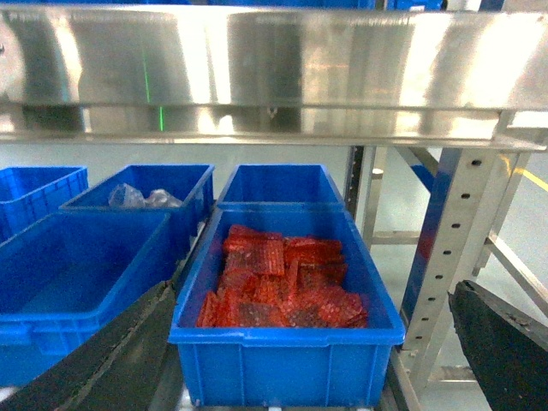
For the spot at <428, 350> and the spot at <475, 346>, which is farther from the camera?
spot at <428, 350>
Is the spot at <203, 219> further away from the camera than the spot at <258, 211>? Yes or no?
yes
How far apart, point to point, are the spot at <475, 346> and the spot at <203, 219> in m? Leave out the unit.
1.120
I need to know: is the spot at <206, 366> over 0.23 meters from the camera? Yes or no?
yes
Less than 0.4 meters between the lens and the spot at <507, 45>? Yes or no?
yes
